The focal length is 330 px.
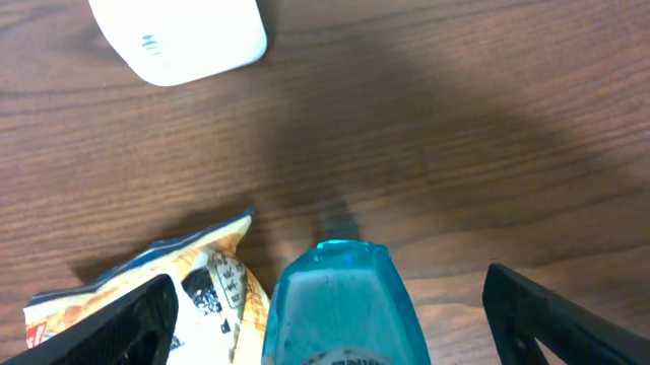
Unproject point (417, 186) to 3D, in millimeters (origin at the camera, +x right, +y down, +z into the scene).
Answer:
(61, 3, 210)

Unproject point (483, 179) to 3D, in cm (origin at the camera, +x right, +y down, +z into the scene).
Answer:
(10.3, -0.1, 20.9)

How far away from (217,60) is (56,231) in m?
0.15

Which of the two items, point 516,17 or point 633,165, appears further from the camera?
point 516,17

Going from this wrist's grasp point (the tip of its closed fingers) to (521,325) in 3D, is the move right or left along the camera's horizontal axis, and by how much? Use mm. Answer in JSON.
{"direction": "right", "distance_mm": 46}

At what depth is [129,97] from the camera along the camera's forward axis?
0.23 metres

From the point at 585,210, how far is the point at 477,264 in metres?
0.08

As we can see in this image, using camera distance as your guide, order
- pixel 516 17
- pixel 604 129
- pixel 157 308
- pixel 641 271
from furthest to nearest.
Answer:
pixel 516 17
pixel 604 129
pixel 641 271
pixel 157 308

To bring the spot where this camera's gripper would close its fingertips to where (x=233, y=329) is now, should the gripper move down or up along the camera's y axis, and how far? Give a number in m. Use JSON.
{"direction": "down", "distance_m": 0.030}

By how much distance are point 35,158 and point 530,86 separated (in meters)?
0.34

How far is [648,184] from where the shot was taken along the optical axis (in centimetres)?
20.4

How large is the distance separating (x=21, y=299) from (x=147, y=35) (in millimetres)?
182

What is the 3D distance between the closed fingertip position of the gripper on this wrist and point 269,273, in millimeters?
113

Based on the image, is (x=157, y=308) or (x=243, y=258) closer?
(x=157, y=308)

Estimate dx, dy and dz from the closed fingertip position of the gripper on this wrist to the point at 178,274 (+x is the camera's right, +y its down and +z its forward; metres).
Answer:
(-0.063, 0.006, 0.050)

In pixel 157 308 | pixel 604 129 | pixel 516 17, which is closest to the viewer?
pixel 157 308

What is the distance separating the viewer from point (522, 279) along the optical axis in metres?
0.08

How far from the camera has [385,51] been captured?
233mm

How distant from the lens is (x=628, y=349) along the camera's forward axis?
0.177 ft

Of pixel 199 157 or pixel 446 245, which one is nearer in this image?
pixel 446 245

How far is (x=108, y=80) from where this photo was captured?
0.780ft

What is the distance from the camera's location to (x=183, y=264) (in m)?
0.15

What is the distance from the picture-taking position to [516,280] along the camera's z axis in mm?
78

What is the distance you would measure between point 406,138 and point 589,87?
129mm

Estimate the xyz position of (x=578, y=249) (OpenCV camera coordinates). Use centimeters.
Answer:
(15.4, 4.2, 19.6)

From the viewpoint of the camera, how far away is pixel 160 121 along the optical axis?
229 mm

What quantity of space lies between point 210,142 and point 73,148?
9.8 cm
